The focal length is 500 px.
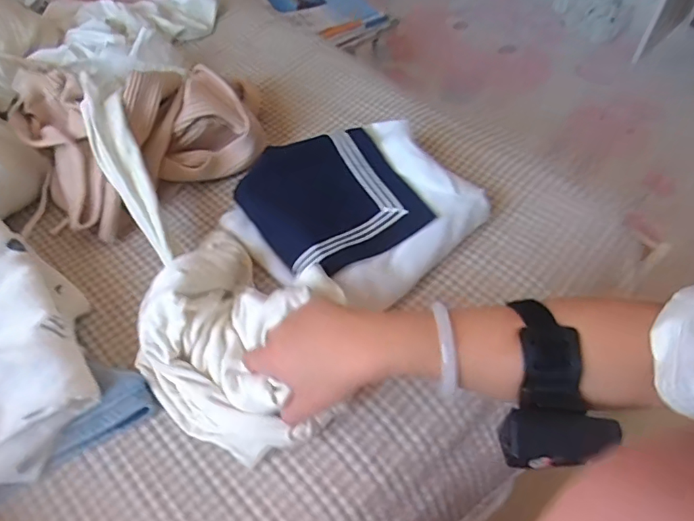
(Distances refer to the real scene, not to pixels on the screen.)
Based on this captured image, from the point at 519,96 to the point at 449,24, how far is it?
0.33 meters

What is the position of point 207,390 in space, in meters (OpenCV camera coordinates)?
(-0.117, 0.108, 0.418)

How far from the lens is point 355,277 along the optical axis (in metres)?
0.49

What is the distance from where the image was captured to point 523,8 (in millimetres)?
1435

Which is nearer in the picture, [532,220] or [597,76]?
[532,220]

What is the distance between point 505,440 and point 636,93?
4.128ft

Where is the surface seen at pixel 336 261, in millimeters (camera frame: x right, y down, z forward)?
(-10, 1, 494)

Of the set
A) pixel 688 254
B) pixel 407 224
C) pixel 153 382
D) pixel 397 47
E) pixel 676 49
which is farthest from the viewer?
pixel 397 47

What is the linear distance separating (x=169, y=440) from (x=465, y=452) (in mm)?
270

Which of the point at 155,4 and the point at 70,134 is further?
the point at 155,4

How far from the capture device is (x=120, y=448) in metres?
0.43

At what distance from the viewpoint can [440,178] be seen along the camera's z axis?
55.2 centimetres

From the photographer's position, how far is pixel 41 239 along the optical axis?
1.904 ft

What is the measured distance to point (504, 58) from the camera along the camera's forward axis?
133.1 centimetres

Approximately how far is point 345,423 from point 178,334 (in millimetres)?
165

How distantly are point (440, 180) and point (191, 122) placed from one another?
0.989 feet

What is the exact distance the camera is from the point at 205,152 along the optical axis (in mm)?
618

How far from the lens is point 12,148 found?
0.58m

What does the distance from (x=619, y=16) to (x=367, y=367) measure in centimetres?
137.3

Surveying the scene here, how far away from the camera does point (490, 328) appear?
1.138ft

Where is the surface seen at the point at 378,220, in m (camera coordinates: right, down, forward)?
(0.033, -0.041, 0.528)

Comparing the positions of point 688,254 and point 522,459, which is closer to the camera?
point 522,459

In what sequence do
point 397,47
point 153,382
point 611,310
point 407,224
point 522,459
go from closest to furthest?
point 522,459 → point 611,310 → point 153,382 → point 407,224 → point 397,47
